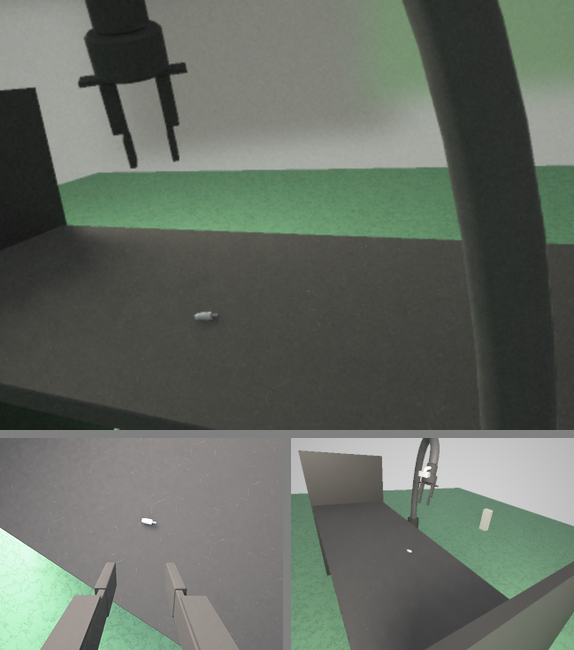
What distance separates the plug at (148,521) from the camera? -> 38.7cm
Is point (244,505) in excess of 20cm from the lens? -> yes
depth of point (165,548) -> 40.0cm
